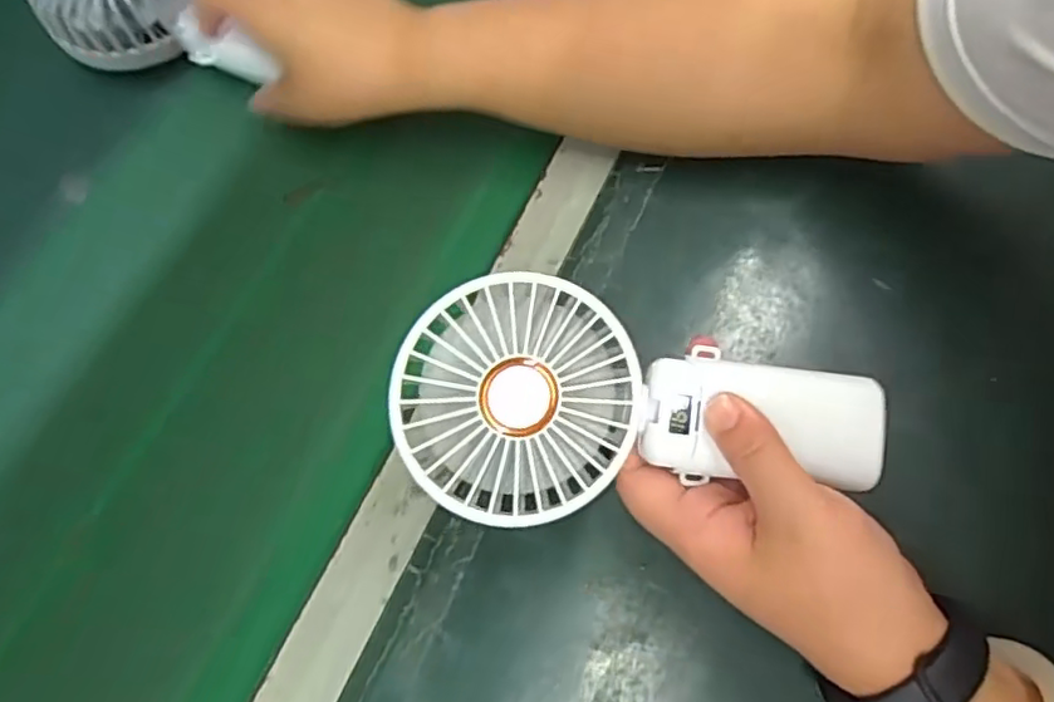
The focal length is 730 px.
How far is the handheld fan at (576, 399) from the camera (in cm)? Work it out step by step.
Endpoints: (387, 399), (885, 399)
Physical size: about 18.9 cm
Size in the image = 885 - 387 = 498 px
Depth = focal length * physical size / size in the image = 730 * 18.9 / 498 = 27.7 cm
